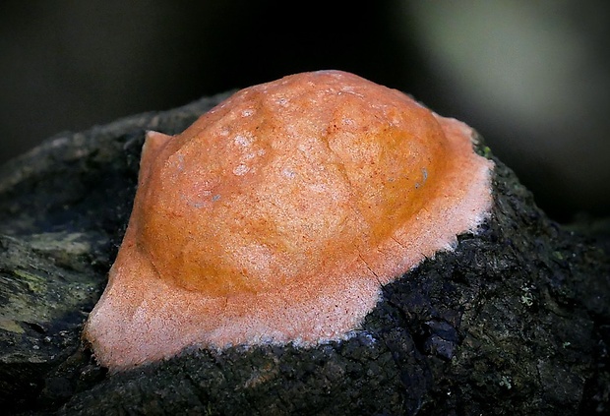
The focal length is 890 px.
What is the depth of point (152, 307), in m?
0.124
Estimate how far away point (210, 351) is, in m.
0.119
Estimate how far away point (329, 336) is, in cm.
11.9
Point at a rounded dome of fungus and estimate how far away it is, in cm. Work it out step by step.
Position in the image: (285, 218)
Edges: (88, 322), (468, 130)
Apparent size = √((468 - 88)² + (322 - 130)²) = 426 px
Actual size ≈ 6.0 cm
Distance from the camera = focal length × actual size / apparent size = 890 × 6.0 / 426 = 12.5 cm
